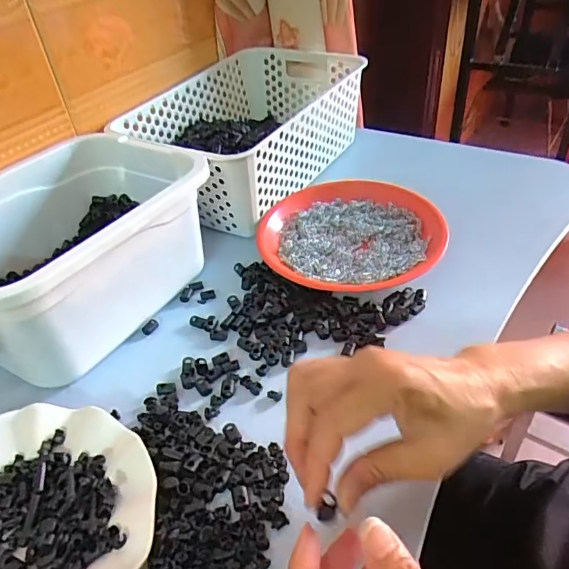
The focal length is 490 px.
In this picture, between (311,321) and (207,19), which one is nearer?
(311,321)

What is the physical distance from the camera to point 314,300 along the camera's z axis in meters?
0.470

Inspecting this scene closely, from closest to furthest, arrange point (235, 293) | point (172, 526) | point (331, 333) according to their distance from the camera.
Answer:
point (172, 526), point (331, 333), point (235, 293)

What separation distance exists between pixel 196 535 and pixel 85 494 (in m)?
0.081

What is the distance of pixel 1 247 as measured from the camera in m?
0.477

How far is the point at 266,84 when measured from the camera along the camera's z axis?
2.425 feet

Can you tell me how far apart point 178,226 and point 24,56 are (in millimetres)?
223

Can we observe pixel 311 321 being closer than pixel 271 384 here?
No

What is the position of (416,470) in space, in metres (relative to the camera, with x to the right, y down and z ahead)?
(0.070, 0.099, 0.262)

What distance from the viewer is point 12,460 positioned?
0.351 metres

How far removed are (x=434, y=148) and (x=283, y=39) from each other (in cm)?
26.4

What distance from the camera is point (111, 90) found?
1.858ft

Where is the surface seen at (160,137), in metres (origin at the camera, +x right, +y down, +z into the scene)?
(-0.158, -0.188, 0.625)

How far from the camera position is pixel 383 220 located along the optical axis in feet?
1.803

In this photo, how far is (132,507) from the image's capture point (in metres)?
0.310

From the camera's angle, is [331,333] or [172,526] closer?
[172,526]

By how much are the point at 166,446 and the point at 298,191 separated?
346 mm

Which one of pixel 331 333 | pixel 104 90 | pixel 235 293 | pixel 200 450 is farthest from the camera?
pixel 104 90

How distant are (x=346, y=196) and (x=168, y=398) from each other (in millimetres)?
318

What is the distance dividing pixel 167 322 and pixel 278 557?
240 mm

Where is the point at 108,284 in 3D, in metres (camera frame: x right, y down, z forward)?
(-0.146, 0.000, 0.407)

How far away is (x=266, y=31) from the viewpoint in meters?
0.704

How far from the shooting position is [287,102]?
0.740 metres
